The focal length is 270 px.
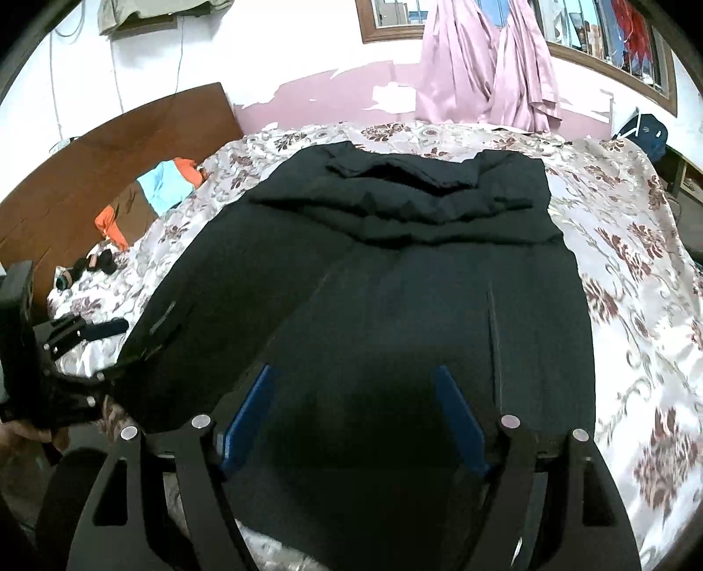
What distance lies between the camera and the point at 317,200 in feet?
1.194

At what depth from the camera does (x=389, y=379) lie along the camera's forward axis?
0.190 m

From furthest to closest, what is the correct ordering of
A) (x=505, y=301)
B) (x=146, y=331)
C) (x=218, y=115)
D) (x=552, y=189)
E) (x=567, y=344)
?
(x=218, y=115) → (x=552, y=189) → (x=146, y=331) → (x=505, y=301) → (x=567, y=344)

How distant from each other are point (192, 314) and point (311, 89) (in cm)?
138.1

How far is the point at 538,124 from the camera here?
79.7 cm

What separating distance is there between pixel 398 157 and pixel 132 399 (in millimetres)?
494

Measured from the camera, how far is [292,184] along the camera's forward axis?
387 millimetres

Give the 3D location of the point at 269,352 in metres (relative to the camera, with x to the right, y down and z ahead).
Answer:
(-0.073, 0.049, 0.223)

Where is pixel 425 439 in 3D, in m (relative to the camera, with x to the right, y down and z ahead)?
(0.046, 0.092, 0.152)

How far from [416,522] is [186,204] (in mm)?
988

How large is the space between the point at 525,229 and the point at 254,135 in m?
1.417

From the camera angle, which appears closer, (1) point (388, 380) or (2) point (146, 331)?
(1) point (388, 380)

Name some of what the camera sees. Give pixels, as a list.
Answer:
- floral bed (624, 246)

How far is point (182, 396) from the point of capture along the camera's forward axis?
0.666 ft

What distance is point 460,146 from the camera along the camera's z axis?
75.2 cm

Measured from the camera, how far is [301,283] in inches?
11.50

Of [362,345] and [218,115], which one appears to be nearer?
[362,345]

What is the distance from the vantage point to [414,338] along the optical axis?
0.214 m
